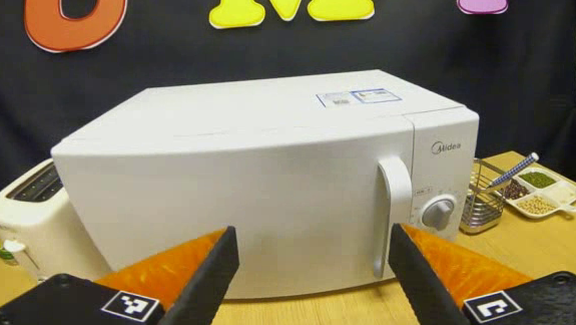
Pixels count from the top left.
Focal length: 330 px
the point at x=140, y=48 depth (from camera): 547 millimetres
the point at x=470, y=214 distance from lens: 405 millimetres
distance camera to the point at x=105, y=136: 253 millimetres
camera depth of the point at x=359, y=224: 291 millimetres
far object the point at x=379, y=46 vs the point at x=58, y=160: the point at x=379, y=46
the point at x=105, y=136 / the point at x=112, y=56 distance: 401 millimetres
